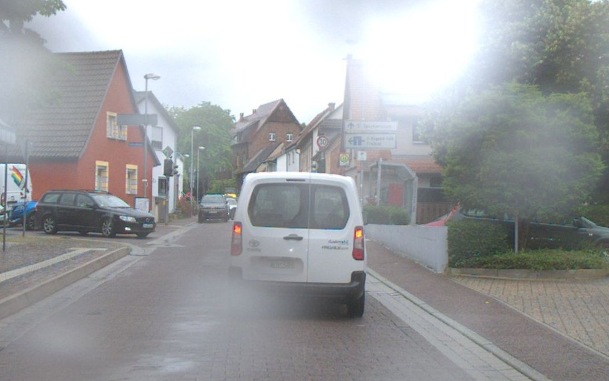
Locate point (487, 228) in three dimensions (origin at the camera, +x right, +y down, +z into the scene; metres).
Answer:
(3.60, 0.71, 19.86)

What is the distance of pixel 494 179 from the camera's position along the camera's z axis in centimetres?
1983

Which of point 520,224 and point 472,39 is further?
point 472,39

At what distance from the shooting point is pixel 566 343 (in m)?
10.8

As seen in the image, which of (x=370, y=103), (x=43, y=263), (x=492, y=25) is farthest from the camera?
(x=370, y=103)

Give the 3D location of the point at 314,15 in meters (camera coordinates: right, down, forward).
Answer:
(0.30, -5.37, 32.45)

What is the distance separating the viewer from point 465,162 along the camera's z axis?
20493 mm

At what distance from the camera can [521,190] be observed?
19487 mm

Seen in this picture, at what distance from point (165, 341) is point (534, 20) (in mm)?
27653

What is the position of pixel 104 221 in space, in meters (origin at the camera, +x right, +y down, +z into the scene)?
(-6.68, 0.97, 33.56)

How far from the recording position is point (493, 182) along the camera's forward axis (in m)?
19.7

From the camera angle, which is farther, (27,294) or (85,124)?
(85,124)

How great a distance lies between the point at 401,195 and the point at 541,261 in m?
17.6

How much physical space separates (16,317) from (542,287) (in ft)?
28.8

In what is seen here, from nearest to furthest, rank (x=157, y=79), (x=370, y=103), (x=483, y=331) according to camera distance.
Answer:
(x=483, y=331) < (x=157, y=79) < (x=370, y=103)

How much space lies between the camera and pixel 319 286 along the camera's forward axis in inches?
483

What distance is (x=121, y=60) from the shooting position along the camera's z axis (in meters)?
49.0

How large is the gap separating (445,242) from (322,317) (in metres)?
8.12

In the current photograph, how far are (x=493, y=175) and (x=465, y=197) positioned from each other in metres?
0.76

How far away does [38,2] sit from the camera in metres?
23.8

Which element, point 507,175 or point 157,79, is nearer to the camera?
point 507,175

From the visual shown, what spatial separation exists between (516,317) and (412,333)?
197 centimetres

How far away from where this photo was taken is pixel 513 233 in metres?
21.9
